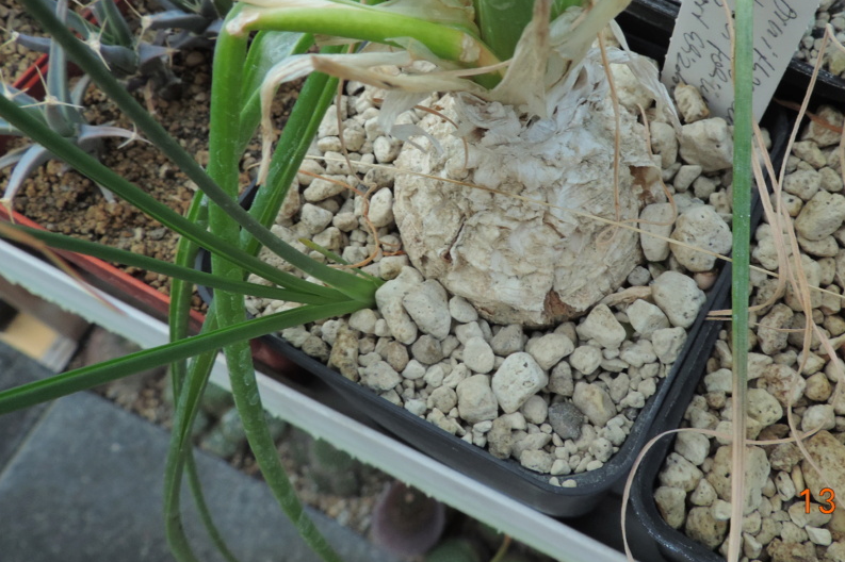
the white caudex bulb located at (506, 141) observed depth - 0.232 meters
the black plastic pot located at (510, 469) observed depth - 0.250 meters
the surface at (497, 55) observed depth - 0.211 meters
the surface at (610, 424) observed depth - 0.258 meters
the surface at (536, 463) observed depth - 0.255 meters
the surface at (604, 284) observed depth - 0.267 meters
